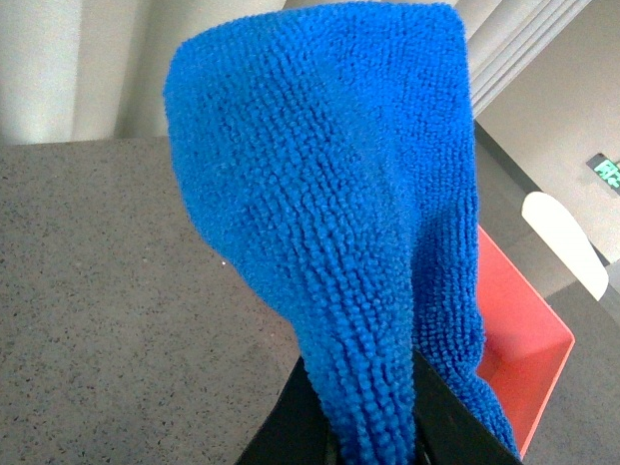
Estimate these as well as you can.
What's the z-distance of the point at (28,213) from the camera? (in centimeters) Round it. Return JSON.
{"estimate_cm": 35}
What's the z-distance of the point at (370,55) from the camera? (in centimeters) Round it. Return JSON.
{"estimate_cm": 11}
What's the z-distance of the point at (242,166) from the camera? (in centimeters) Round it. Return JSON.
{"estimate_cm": 8}
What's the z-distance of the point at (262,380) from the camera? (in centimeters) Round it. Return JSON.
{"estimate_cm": 36}
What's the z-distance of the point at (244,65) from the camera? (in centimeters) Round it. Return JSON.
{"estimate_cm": 9}
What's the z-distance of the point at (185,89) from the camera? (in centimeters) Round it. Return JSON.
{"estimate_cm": 9}
